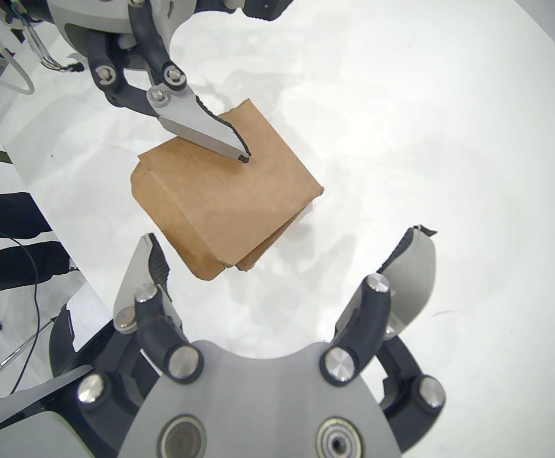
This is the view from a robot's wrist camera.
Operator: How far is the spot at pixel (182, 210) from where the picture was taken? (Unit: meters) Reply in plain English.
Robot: The spot at pixel (182, 210) lies at roughly 0.114 m from the camera.
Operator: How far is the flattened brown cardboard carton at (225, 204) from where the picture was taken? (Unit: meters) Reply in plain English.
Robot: The flattened brown cardboard carton at (225, 204) lies at roughly 0.120 m from the camera.
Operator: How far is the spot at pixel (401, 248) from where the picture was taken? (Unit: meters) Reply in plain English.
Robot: The spot at pixel (401, 248) lies at roughly 0.080 m from the camera.
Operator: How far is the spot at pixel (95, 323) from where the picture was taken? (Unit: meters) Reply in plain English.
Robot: The spot at pixel (95, 323) lies at roughly 0.547 m from the camera.
